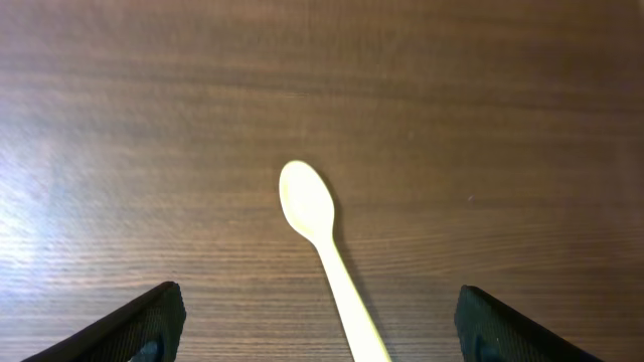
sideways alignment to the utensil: Left: 1 cm.
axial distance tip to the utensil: 12 cm.
